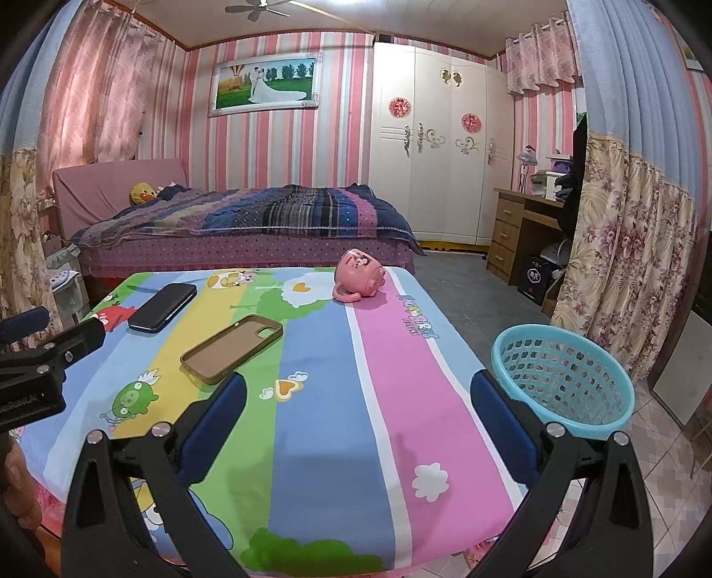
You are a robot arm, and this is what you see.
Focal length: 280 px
the pink mug measured width - 9.0 centimeters
which farther the brown case vs the pink mug - the pink mug
